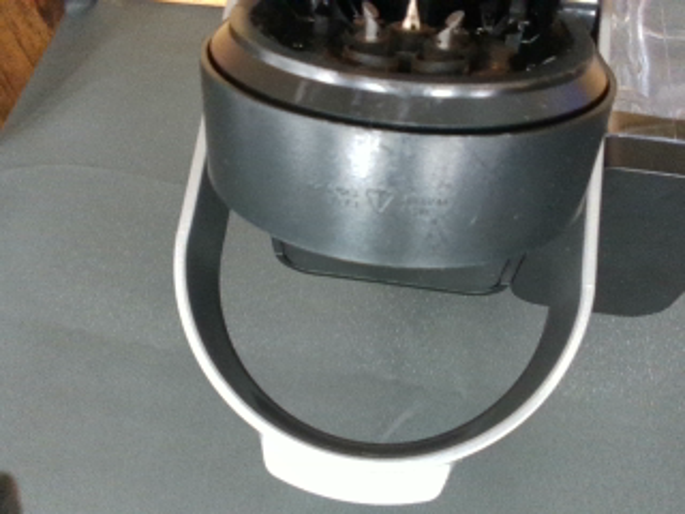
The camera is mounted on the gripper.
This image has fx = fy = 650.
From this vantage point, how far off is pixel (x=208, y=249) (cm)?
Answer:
20.0 cm.
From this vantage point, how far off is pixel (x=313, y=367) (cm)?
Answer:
42.2 cm.
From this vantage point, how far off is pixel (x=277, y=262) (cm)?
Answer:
47.0 cm.
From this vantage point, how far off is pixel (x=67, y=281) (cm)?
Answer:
45.4 cm.
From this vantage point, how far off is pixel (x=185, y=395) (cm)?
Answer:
41.8 cm.
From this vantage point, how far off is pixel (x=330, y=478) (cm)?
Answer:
18.2 cm.
